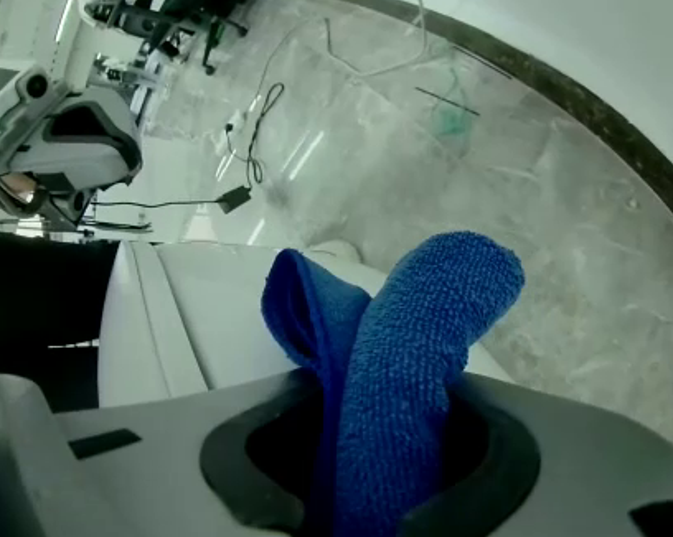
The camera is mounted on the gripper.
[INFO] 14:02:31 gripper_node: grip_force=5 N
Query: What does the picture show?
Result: It shows a blue cloth held in a gripper above a grey floor, with cables and equipment in the background.
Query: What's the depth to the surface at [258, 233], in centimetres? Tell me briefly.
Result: 85.3 cm.
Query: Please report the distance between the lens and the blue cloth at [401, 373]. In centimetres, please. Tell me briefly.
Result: Around 6.5 cm.
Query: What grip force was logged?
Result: The logged grip force was 5 N.
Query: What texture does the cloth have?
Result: The cloth has a fuzzy, looped texture like terry or microfiber.
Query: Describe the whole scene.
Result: A gripper holds a folded blue cloth in the foreground, next to a smooth white surface. Below is a shiny grey floor with a black cable and adapter lying on it. Another grey and white robotic-looking device is at the left, with a wheeled chair base near the top.
